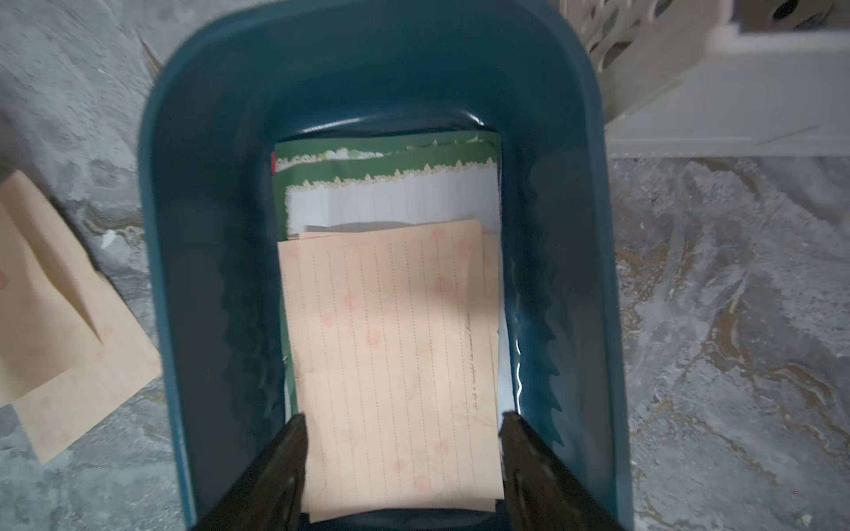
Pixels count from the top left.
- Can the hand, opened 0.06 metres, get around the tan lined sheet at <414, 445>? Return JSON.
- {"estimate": false}
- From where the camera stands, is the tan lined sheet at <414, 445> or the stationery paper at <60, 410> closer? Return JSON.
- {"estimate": "tan lined sheet"}
